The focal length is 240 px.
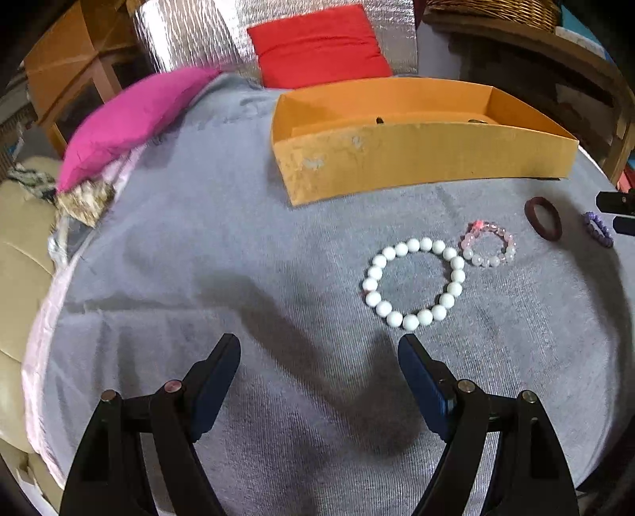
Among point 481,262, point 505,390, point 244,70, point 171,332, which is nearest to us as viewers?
point 505,390

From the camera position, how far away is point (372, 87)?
0.884ft

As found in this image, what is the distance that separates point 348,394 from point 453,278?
97mm

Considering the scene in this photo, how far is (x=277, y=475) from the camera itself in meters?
0.10

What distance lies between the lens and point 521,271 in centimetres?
13.0

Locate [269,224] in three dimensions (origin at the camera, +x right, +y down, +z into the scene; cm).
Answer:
(-4.2, -4.2, 20.8)

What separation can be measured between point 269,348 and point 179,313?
8.7cm

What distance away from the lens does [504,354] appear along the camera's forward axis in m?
0.11

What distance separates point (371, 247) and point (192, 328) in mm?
146

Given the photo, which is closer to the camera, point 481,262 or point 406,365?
point 406,365

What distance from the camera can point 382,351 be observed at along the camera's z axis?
0.13m

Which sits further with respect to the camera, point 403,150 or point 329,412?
point 403,150

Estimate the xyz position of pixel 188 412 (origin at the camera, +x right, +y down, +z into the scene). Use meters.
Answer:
(-0.042, 0.045, 0.061)

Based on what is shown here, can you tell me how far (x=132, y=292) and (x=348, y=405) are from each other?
228 millimetres

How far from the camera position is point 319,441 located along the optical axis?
0.11 meters

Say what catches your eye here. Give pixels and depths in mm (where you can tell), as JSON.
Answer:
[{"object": "orange box", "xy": [429, 157], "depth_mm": 171}, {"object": "white bead bracelet", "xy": [412, 284]}, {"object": "dark red ring bracelet", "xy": [543, 218]}, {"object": "purple bead bracelet", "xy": [599, 229]}, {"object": "pink bead bracelet", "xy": [489, 244]}, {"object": "beige sofa", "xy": [20, 254]}]

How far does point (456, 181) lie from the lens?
19.0 cm

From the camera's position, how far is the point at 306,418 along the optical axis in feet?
0.38
